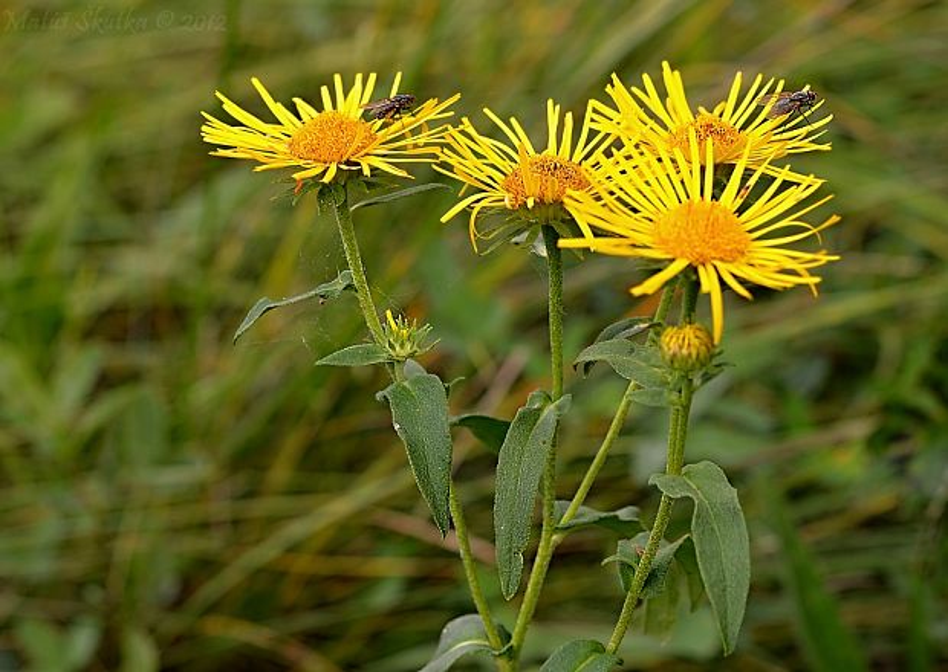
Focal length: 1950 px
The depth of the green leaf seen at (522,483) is twenty-four centimetres.
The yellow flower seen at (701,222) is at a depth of twenty-four centimetres.
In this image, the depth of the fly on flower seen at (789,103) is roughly twenty-seven centimetres.
